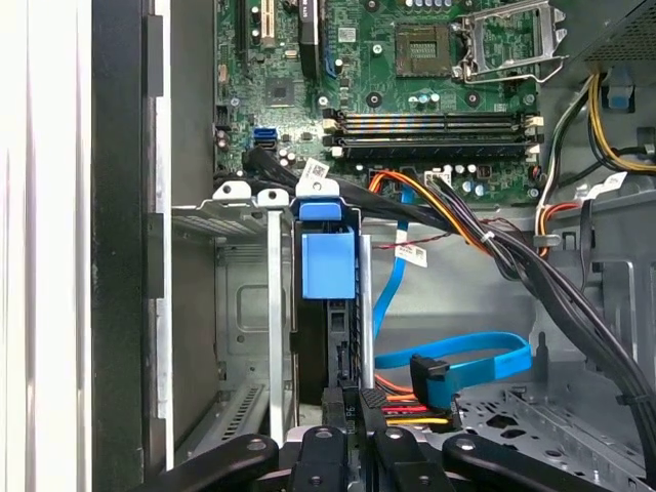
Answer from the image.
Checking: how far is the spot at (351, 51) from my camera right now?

31 centimeters

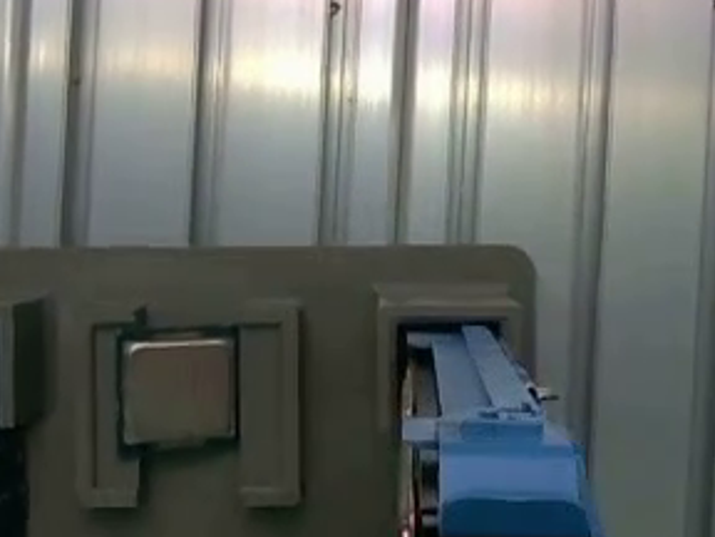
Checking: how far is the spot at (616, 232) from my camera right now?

30 centimeters

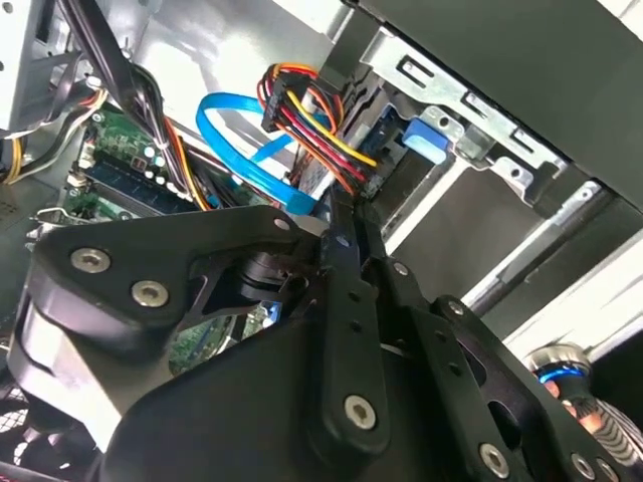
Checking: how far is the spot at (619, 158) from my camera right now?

13 centimeters

